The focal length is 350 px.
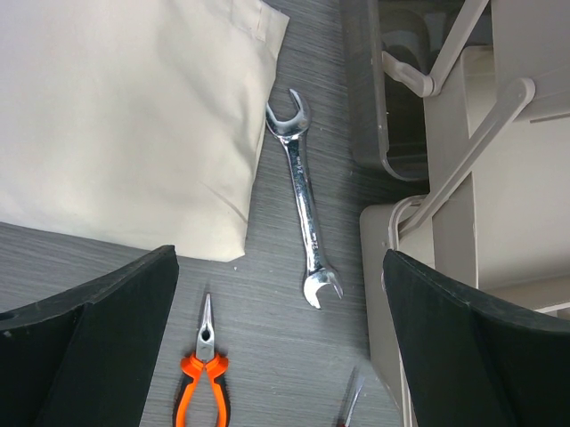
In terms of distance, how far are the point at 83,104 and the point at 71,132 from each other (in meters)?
0.024

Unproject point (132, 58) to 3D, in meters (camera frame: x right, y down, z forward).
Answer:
(-0.125, -0.128, 0.282)

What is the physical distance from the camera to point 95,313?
8.4cm

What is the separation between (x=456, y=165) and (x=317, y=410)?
311mm

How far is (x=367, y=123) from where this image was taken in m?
0.295

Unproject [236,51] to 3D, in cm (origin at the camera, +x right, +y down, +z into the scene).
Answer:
(-4.4, -14.6, 30.9)

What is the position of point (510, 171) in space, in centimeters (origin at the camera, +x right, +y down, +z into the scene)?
(17.0, -3.3, 26.1)

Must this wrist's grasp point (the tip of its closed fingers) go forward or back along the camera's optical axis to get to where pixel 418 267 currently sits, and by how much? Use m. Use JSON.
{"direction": "back", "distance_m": 0.030}

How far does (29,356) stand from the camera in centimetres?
6.3

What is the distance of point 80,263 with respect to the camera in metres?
0.331

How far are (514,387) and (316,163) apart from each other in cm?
30.8

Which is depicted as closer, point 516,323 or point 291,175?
point 516,323

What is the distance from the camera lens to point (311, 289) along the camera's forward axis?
0.369m

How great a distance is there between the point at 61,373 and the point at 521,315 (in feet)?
0.332

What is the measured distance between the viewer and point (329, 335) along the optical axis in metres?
0.381

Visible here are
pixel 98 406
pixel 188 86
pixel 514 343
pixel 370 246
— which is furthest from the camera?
pixel 370 246

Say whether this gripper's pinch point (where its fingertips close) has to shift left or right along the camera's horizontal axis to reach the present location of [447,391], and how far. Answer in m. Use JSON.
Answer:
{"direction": "right", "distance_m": 0.045}

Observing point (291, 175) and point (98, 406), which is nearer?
point (98, 406)

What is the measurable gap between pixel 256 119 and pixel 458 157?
18.5cm

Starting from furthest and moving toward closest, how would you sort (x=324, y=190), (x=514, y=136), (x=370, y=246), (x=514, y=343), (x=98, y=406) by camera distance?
(x=324, y=190) → (x=370, y=246) → (x=514, y=136) → (x=98, y=406) → (x=514, y=343)

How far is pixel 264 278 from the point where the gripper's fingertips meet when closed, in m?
0.220

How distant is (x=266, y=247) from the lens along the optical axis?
1.183 ft

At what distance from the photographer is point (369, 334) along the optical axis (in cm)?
37.7

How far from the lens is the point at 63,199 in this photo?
0.928ft

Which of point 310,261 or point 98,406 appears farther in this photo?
point 310,261

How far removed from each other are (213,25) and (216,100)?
0.064 m

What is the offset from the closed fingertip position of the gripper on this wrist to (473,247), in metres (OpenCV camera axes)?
(0.119, 0.003, 0.066)
